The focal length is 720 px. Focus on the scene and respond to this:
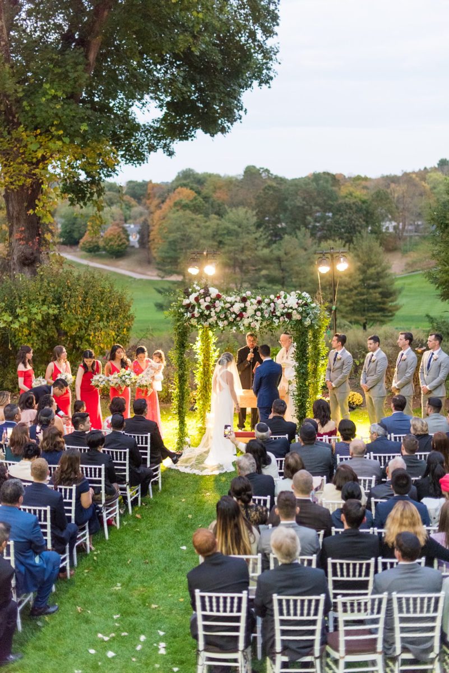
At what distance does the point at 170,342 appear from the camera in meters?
23.2

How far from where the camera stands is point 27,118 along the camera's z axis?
17.3 metres

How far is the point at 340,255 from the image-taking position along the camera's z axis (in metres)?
15.8

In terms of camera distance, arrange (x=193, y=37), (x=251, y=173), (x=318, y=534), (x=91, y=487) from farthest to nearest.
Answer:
1. (x=251, y=173)
2. (x=193, y=37)
3. (x=91, y=487)
4. (x=318, y=534)

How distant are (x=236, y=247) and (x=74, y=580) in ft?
159

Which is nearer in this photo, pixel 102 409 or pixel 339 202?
pixel 102 409

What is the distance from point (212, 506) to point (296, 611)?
16.8 ft

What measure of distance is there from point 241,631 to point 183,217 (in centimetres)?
5675

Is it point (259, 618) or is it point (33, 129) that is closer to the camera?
point (259, 618)

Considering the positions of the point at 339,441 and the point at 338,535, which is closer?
the point at 338,535

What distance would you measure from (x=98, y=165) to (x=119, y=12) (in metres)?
4.14

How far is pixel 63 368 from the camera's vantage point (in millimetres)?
13016

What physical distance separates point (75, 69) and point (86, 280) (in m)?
5.34

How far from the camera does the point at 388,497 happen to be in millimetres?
7367

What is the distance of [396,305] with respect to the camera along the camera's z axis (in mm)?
42969

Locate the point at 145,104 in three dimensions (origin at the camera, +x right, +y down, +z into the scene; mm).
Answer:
(-2436, -7144, 22094)

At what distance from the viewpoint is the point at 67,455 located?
7922mm

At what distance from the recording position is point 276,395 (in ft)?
42.3

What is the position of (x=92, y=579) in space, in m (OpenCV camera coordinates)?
(-1.49, 2.73, 8.06)

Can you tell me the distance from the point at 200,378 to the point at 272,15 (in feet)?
46.9

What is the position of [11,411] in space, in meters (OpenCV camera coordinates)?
(-2.88, 1.02, 9.70)

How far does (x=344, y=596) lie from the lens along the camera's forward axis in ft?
20.1

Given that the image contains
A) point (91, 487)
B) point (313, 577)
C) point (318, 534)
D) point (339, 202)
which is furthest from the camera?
point (339, 202)
